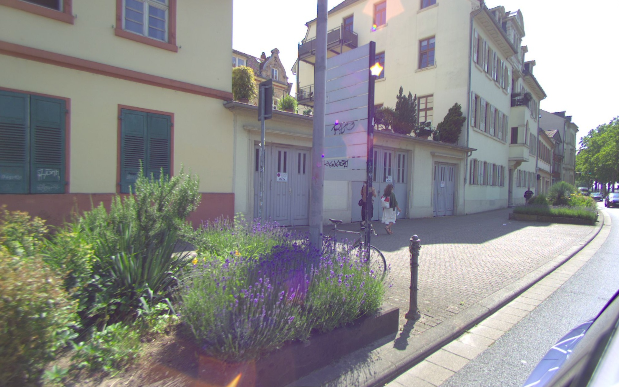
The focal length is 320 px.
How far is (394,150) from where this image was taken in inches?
572

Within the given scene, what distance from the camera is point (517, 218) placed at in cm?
1658

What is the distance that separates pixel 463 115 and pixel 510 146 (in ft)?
36.1

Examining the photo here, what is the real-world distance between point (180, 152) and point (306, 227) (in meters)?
4.75

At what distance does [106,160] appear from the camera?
756 centimetres

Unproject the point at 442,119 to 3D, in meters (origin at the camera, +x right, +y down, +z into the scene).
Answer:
(8.52, -4.22, 19.86)

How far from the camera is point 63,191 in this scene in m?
7.04

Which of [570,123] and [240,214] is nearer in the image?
[240,214]

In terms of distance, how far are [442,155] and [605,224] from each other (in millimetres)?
7491

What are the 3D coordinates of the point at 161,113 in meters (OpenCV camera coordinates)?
(-3.76, -1.92, 8.34)

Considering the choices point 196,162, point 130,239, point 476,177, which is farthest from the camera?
point 476,177

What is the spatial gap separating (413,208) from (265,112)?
11503 mm

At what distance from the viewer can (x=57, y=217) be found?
6899 mm

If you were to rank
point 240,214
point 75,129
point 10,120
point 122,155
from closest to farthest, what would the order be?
point 10,120 < point 75,129 < point 122,155 < point 240,214

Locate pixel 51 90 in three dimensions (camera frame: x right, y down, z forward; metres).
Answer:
(-5.44, -2.04, 6.86)

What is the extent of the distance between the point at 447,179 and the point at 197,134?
13628mm

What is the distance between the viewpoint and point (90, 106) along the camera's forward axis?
7.33m

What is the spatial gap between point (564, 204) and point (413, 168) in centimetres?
904

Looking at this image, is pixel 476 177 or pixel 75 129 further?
pixel 476 177

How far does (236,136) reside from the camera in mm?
9522

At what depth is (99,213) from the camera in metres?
4.03

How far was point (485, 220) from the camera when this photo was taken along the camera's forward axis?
15824 millimetres

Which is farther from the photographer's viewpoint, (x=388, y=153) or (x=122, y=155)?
(x=388, y=153)
